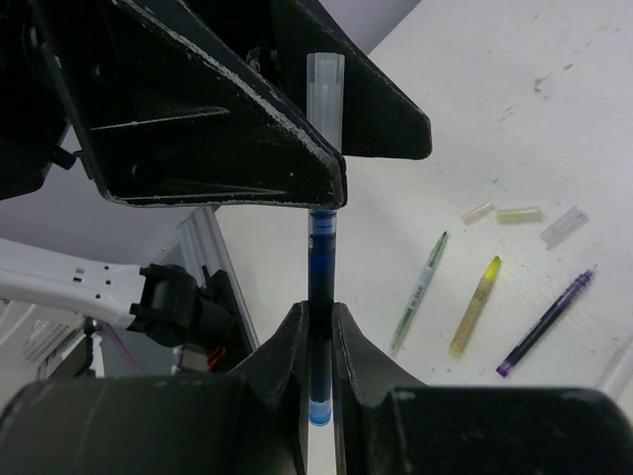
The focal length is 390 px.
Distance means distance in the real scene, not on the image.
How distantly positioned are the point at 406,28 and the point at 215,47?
2.055 ft

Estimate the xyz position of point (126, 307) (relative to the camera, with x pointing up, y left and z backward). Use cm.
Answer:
(-7.0, 21.8, -42.5)

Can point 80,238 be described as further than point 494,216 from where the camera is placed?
Yes

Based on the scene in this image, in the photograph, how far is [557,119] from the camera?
15.89 inches

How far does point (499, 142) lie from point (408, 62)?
0.746 ft

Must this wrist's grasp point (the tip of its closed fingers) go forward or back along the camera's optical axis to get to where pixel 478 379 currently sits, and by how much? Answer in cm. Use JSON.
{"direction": "forward", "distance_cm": 19.5}

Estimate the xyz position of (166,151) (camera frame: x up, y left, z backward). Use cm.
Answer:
(2.8, 4.8, -11.7)

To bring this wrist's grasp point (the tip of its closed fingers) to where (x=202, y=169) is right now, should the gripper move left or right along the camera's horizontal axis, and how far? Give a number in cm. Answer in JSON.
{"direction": "left", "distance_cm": 3.3}

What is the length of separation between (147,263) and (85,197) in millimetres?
188

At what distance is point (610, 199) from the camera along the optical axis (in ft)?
1.12

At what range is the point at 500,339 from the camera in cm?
34.7

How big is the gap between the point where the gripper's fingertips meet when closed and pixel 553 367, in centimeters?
26.5

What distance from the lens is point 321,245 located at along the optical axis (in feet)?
0.42

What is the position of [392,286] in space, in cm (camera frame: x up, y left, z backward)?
(-4.8, -7.6, -43.7)

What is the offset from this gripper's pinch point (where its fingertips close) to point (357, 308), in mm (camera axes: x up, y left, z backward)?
(-57, -40, -303)

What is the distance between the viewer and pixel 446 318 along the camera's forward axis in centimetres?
38.5

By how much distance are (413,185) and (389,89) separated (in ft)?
1.24

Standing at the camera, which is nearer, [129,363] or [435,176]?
[435,176]

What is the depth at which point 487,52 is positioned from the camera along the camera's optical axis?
0.50 meters

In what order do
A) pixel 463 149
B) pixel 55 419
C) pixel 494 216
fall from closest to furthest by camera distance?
pixel 55 419
pixel 494 216
pixel 463 149

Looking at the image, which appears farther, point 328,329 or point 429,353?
point 429,353

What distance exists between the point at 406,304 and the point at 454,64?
0.34m

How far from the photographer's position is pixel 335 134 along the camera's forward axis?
11.7 cm

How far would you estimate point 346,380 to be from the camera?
75mm

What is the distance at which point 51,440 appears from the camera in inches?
1.20

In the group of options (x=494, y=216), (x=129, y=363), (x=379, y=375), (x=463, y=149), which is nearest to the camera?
(x=379, y=375)

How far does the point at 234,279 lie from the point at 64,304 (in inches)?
9.49
